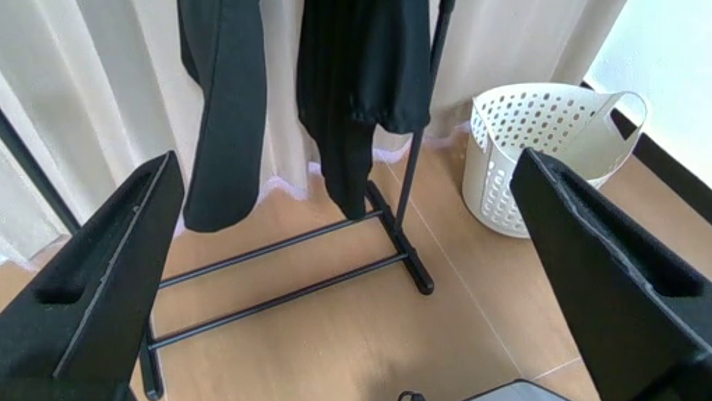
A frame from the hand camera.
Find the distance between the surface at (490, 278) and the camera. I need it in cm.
131.6 centimeters
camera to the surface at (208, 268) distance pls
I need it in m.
1.258 meters
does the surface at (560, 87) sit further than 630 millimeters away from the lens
Yes
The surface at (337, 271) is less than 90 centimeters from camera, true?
No
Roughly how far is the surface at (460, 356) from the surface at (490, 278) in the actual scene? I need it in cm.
25.7 centimeters
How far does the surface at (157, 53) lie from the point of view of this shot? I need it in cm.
92.4 centimeters
